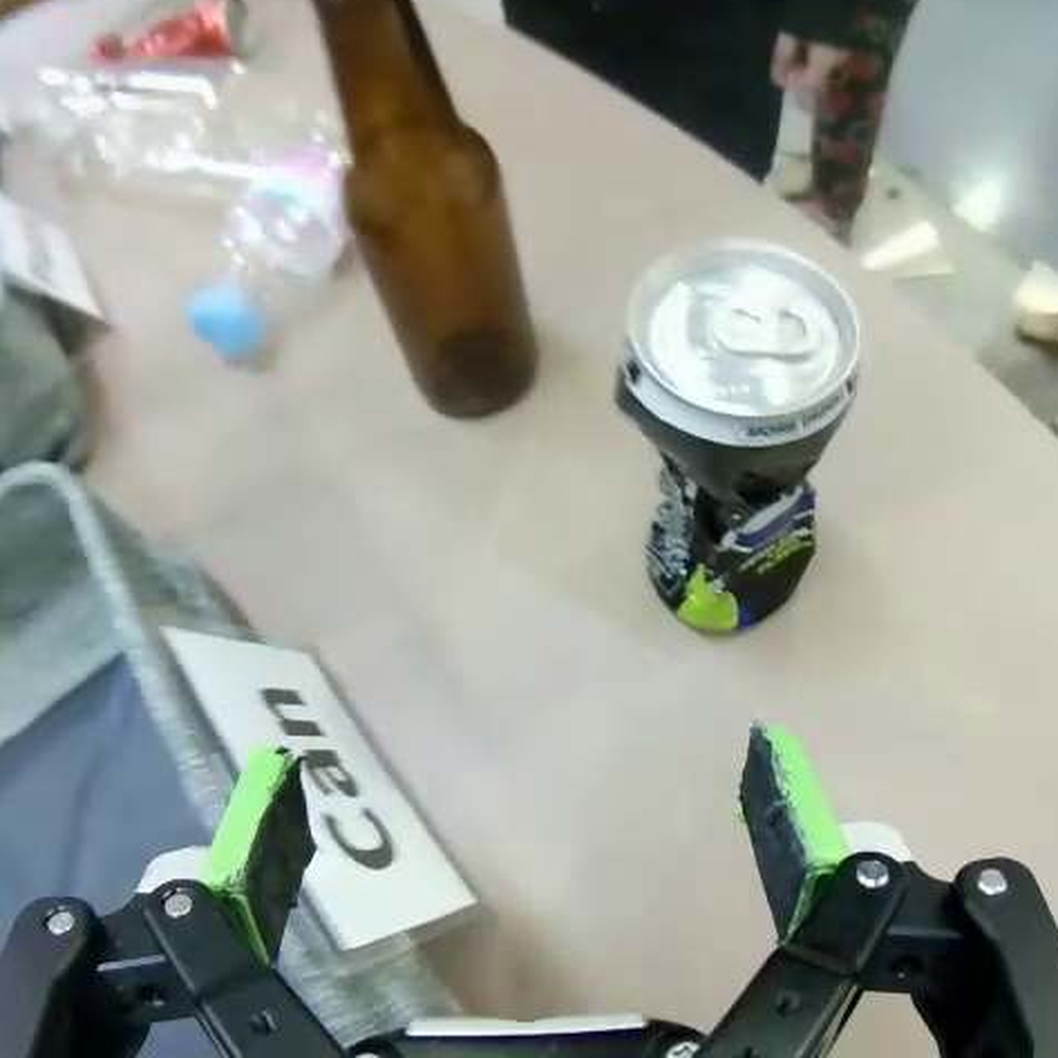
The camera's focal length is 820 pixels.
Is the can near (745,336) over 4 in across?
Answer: nope
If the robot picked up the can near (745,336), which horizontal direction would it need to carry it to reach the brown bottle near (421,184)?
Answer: left
